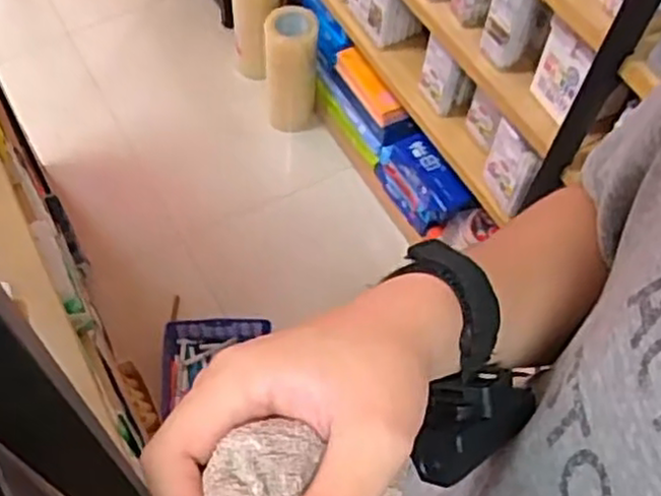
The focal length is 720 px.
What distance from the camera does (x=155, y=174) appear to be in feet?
6.084

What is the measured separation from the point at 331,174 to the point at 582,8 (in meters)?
0.838

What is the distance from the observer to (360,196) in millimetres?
1838

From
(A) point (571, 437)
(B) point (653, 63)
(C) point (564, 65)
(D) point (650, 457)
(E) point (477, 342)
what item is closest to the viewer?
(D) point (650, 457)

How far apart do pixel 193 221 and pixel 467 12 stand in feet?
2.623

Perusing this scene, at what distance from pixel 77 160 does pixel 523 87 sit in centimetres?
107.3

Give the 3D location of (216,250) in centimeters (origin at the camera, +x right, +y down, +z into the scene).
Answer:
(-28.3, 1.0, 177.3)

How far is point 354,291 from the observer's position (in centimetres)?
172.9

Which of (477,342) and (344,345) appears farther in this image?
(477,342)

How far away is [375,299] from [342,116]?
1.578 metres

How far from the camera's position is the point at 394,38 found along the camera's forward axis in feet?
5.314

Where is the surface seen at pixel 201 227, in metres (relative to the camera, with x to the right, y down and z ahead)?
(-0.324, -0.048, 1.792)

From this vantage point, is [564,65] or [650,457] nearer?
[650,457]

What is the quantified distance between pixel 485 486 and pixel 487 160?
1.138 m

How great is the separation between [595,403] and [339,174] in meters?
1.596

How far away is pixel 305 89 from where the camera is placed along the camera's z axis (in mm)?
1934

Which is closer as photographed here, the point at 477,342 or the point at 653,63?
the point at 477,342

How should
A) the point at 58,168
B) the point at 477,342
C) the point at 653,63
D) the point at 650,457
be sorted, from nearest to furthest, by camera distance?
1. the point at 650,457
2. the point at 477,342
3. the point at 653,63
4. the point at 58,168

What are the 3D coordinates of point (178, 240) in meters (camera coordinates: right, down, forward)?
(-0.376, -0.016, 1.760)

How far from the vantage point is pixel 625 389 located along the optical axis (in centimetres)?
27.1

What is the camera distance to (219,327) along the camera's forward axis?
1567 mm

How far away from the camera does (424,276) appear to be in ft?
1.090

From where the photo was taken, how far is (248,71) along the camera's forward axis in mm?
2017
